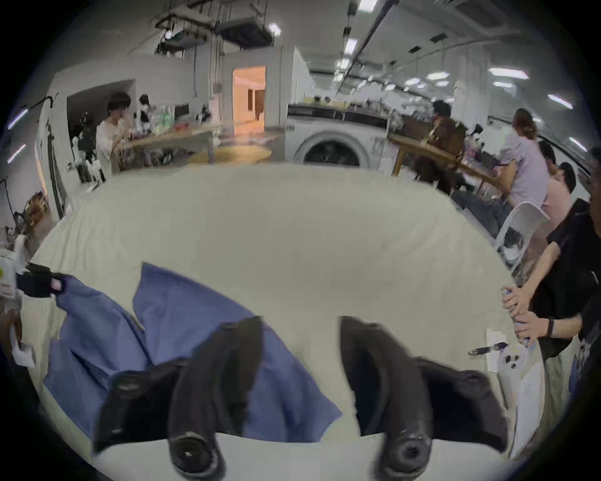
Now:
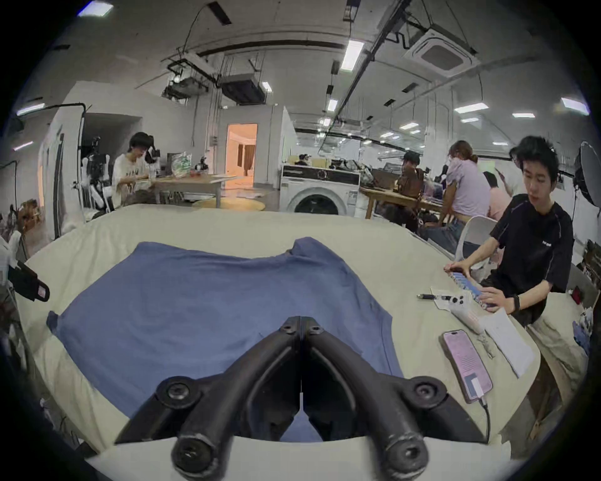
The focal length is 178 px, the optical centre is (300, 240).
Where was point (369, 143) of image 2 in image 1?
[392, 88]
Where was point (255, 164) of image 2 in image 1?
[266, 108]
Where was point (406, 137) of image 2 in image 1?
[433, 88]
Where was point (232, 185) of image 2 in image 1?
[242, 131]
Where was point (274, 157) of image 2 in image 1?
[286, 100]
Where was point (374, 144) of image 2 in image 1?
[397, 90]
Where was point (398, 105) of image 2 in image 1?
[425, 53]
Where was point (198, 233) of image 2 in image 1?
[160, 211]
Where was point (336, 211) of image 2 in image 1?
[357, 161]
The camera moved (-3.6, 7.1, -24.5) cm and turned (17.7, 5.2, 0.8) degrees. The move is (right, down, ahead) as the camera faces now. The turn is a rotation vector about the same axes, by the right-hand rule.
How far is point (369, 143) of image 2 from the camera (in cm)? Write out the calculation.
Match in image 1: (392, 88)
Lens distortion: too large to triangulate
Depth ≈ 660.6 cm
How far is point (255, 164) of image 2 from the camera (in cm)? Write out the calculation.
Match in image 1: (266, 108)
Lens distortion: too large to triangulate
Depth ≈ 572.2 cm
